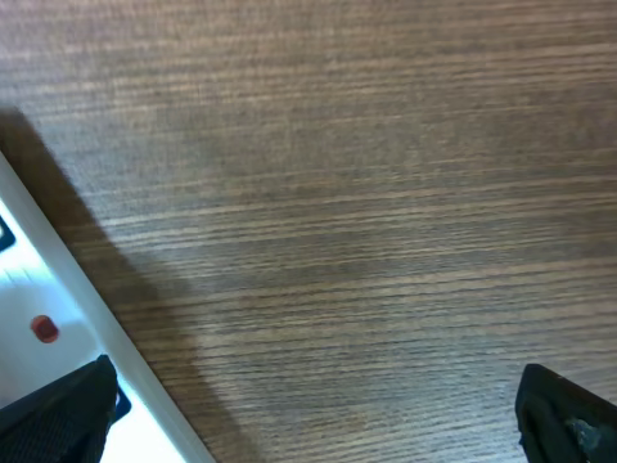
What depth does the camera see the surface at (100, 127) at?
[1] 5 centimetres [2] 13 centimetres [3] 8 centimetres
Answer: 2
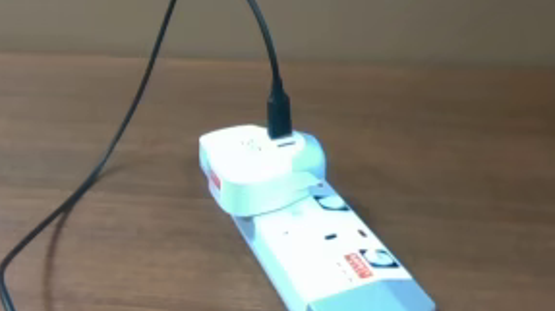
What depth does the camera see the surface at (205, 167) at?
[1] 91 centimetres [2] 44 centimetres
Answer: 2
